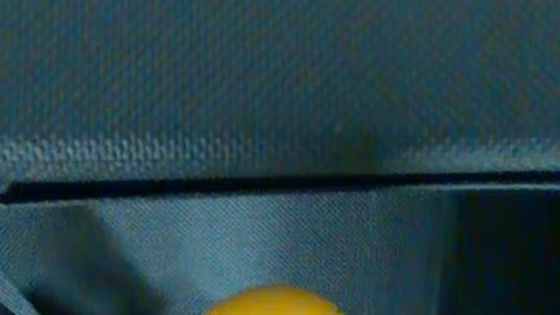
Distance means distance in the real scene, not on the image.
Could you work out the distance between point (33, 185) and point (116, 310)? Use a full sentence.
The distance from point (33, 185) to point (116, 310) is 9 centimeters.
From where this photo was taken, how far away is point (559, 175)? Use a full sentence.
Looking through the camera, point (559, 175) is about 6 centimeters away.
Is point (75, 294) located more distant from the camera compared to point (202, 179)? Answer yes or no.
Yes.
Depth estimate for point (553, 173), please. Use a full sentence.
Point (553, 173) sits 6 centimeters from the camera.
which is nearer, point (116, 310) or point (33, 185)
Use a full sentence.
Comparing point (116, 310) and point (33, 185), the smaller distance from the camera belongs to point (33, 185).
